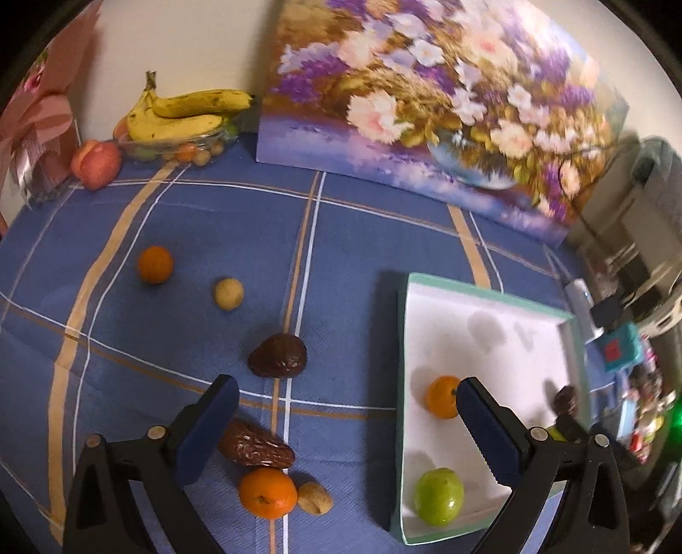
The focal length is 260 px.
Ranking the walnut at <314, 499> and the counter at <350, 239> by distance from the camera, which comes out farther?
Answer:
The counter.
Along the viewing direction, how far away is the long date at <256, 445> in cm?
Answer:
14.2 centimeters.
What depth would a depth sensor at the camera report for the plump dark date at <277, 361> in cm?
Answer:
17.4 centimeters.
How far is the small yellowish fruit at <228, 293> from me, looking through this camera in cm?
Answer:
19.6 centimeters.
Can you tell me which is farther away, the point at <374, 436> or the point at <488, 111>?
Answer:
The point at <488, 111>.
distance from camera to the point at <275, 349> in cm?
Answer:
17.6 centimeters.
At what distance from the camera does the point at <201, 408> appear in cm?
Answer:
7.4 centimeters.
